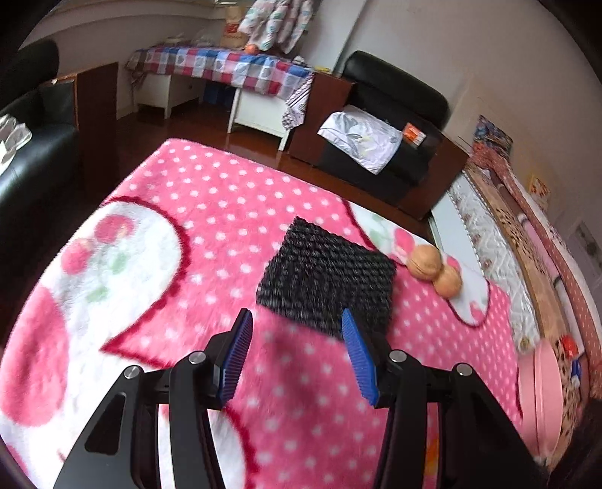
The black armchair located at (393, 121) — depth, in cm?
125.6 centimetres
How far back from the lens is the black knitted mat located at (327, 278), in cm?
16.0 centimetres
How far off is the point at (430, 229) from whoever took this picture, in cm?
127.5 centimetres
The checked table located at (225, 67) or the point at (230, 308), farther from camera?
the checked table located at (225, 67)
